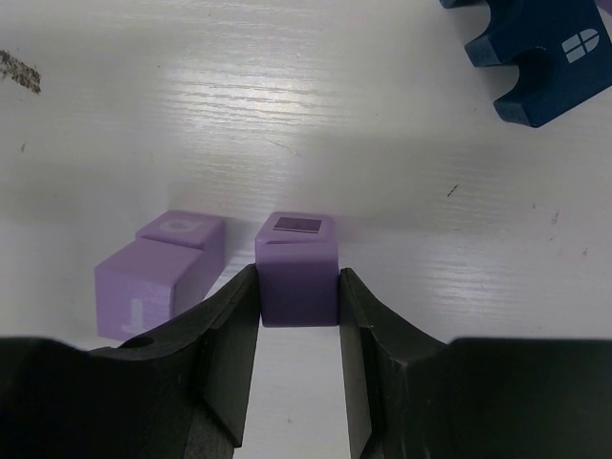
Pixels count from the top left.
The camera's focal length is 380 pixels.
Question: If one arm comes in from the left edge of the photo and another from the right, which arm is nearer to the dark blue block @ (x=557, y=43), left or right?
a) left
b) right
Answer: b) right

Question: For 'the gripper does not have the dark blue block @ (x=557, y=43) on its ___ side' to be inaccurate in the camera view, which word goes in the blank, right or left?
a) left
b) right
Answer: b) right

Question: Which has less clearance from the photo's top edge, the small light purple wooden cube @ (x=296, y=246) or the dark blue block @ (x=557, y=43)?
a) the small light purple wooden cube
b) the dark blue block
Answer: b) the dark blue block

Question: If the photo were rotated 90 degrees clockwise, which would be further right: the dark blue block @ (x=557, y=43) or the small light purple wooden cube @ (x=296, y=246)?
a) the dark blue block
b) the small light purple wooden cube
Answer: a) the dark blue block

